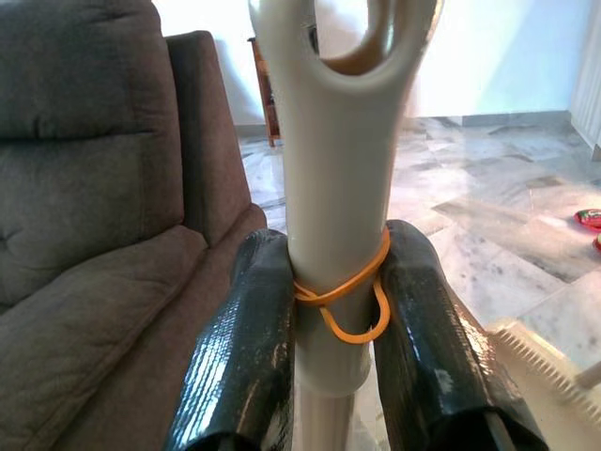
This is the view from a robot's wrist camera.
[request] is the spot at (115,403) further away than 100 centimetres from cam
[reply] No
[request] I'd like the distance from the camera to the spot at (142,286). Measure in centimetres. Digits only.
[reply] 59.0
[request] how far away is the spot at (341,412) from the camera in this shot
Measure in centimetres. Digits only.
[reply] 11.8
[request] What's the camera's distance to the spot at (81,77) in centimetres? Digits only.
[reply] 58.5
[request] Is distance camera to the spot at (498,280) smaller than 52 centimetres?
[reply] No
[request] Based on this photo, what's the distance between the spot at (341,412) and the spot at (498,280) in centimetres? Digits only.
[reply] 125.1
[request] distance from camera to the spot at (312,274) in centimetres? Digits only.
[reply] 7.5
